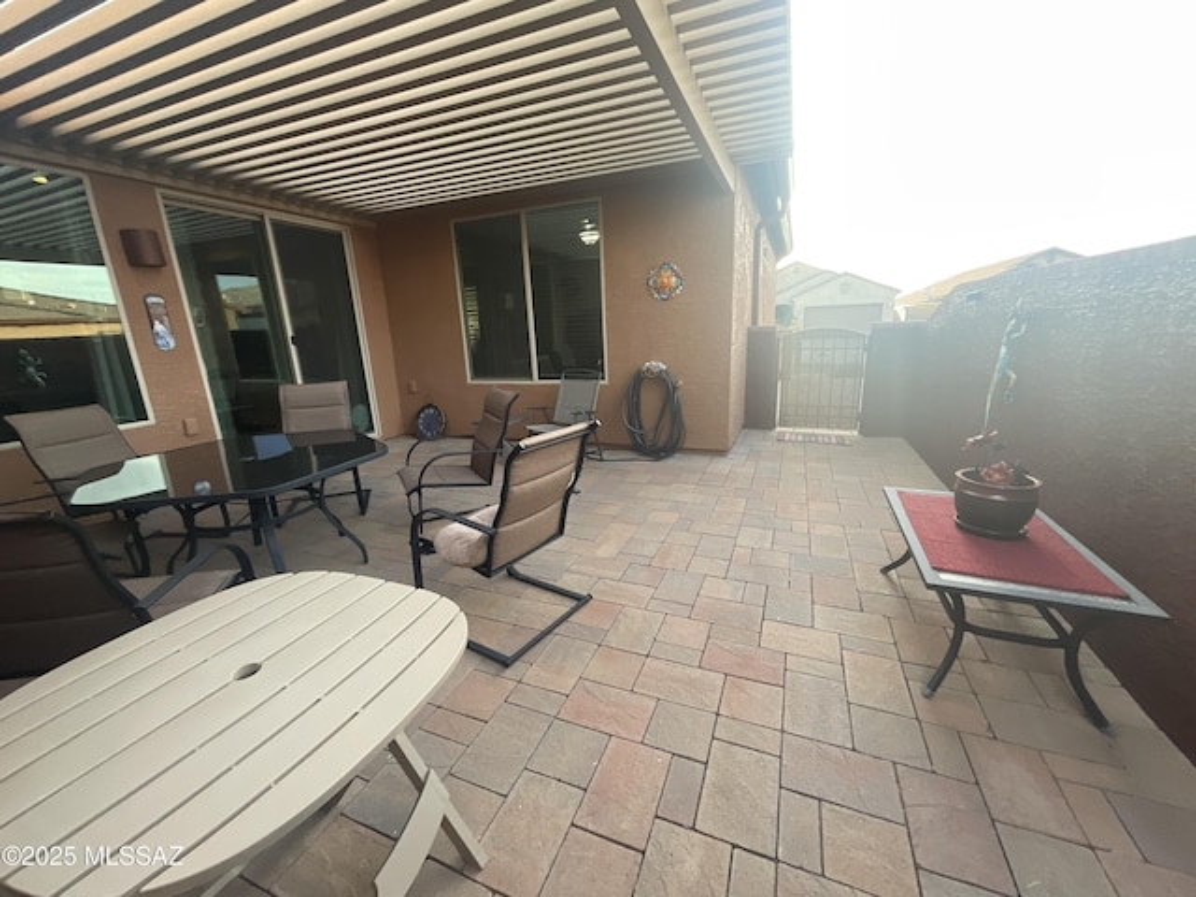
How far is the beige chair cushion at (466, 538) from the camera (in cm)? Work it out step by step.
Edges: (435, 552), (498, 505)
True size ≈ 31.6 cm
Size in the image = √((498 − 435)² + (552 − 505)²) = 79 px
Focal length ≈ 470 px
Depth = focal length × true size / size in the image = 470 × 31.6 / 79 = 188.0 cm
